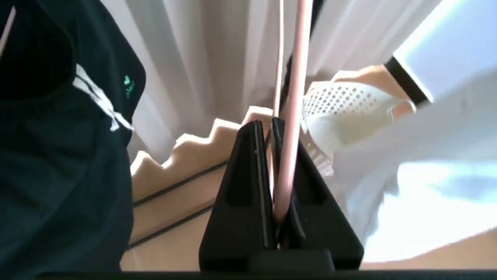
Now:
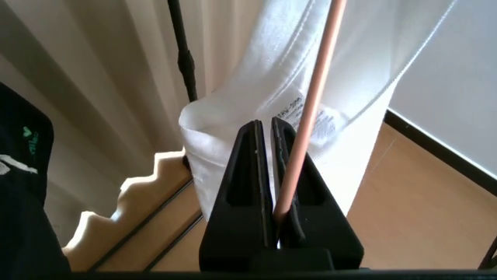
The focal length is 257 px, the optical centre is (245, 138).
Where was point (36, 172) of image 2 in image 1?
[133, 129]
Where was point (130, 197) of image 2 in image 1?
[183, 152]
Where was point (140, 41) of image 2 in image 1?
[248, 17]
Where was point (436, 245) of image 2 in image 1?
out of view
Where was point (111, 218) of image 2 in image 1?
[162, 165]
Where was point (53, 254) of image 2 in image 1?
[128, 205]
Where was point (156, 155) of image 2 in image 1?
[216, 121]
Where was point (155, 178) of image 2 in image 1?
[209, 142]
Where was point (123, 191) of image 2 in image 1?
[177, 144]
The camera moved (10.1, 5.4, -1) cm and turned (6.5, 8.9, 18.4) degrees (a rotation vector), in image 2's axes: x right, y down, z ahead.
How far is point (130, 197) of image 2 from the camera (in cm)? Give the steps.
Match in image 1: (183, 152)
Lens distortion: small
Without the rotation = (183, 152) rotated by (-6.5, -8.9, -18.4) degrees = (151, 209)
Parallax in x = 151 - 130 = 21 px
Pixels from centre = 151 - 245 = -94 px
Depth = (focal length × move right - pixels from centre × move ahead) / parallax = (257 × 10.1 - (-94) × (-1)) / 21 = (2595.7 - 94) / 21 = 2501.7 / 21 = 119.1 cm
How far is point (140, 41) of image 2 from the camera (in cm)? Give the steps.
Match in image 1: (248, 17)
Lens distortion: small
Without the rotation = (248, 17) rotated by (-6.5, -8.9, -18.4) degrees = (176, 60)
Parallax in x = 176 - 140 = 36 px
Pixels from centre = 176 - 245 = -69 px
Depth = (focal length × move right - pixels from centre × move ahead) / parallax = (257 × 10.1 - (-69) × (-1)) / 36 = (2595.7 - 69) / 36 = 2526.7 / 36 = 70.2 cm
